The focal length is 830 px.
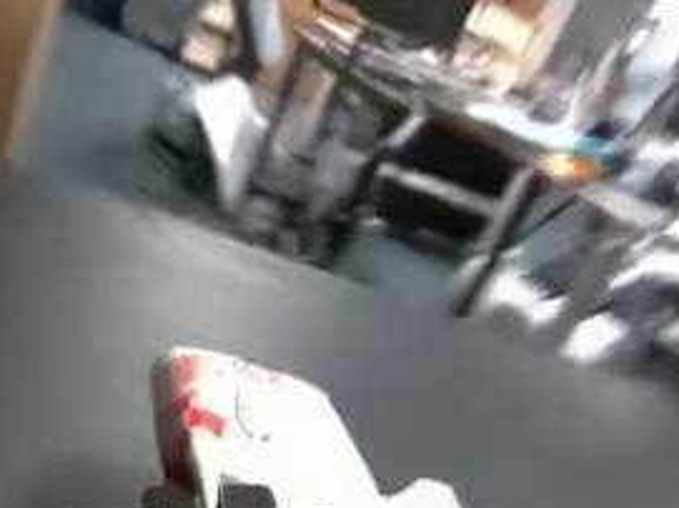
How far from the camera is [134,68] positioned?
5.173m

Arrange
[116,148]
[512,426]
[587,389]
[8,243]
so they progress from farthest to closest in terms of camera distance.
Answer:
[116,148] → [587,389] → [512,426] → [8,243]

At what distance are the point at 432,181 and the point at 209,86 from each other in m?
1.318

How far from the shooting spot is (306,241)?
2626 millimetres

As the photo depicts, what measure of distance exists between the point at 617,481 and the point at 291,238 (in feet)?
7.008

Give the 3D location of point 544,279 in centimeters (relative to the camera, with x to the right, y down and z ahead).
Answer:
(71.1, 9.4, 314.4)

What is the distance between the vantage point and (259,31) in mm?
3861

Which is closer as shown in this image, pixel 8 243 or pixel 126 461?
pixel 126 461

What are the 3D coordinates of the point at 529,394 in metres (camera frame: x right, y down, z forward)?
(0.125, 0.096, 0.588)

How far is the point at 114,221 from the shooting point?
0.535 metres

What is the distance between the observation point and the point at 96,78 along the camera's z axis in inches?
179.81

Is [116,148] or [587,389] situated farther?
[116,148]

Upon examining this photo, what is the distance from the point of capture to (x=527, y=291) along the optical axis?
9.972 ft

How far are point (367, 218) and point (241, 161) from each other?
101.8 cm

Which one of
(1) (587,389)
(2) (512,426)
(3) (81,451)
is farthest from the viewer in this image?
(1) (587,389)

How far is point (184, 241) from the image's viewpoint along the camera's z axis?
0.558 meters

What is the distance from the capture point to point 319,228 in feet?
8.579

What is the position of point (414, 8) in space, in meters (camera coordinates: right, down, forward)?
(0.178, -0.628, 2.229)

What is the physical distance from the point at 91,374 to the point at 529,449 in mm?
273

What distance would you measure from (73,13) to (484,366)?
6.374 metres

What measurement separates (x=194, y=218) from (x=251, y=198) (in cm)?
32.4

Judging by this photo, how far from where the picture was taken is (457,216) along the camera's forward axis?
167.42 inches

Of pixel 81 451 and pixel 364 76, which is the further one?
pixel 364 76
